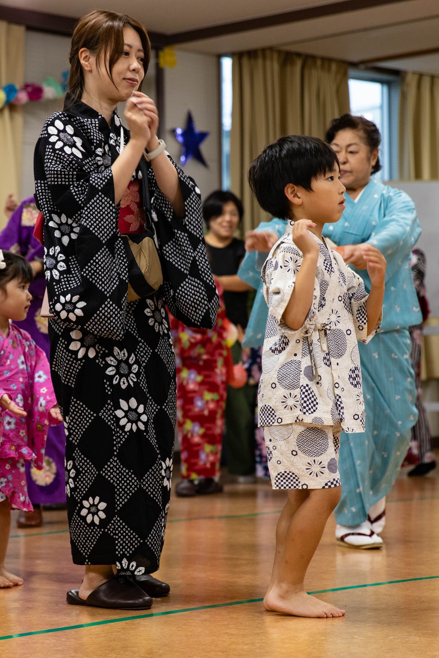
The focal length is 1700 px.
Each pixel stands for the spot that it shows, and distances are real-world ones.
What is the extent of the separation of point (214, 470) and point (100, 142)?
15.4 ft

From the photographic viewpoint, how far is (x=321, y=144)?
419cm

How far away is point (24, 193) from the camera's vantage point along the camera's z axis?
9.72 meters

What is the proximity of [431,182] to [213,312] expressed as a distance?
6635 mm

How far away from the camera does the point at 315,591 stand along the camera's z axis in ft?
14.8

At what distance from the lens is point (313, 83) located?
11.1m

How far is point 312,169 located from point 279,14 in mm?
5660

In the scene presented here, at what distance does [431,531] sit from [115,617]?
95.8 inches

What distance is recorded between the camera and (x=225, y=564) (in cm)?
524

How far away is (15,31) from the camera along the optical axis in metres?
9.43

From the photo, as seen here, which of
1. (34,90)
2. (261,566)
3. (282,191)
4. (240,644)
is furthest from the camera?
(34,90)

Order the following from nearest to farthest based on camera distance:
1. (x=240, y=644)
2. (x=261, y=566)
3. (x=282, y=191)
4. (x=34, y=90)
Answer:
(x=240, y=644) < (x=282, y=191) < (x=261, y=566) < (x=34, y=90)

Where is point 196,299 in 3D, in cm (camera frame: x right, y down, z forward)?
(-6, -7, 430)

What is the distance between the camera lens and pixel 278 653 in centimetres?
342

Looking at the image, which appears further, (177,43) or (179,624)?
(177,43)

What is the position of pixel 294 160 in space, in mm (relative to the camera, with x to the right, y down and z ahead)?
(184, -413, 4167)

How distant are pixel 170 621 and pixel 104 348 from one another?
0.68 metres

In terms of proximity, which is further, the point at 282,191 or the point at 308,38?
the point at 308,38

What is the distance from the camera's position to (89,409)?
4.11 m

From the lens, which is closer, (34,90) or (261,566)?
(261,566)

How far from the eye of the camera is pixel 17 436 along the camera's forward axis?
4.91 meters

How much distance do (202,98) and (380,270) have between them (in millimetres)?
6929

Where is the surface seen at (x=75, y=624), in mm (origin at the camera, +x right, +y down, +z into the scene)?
(-331, 681, 3927)
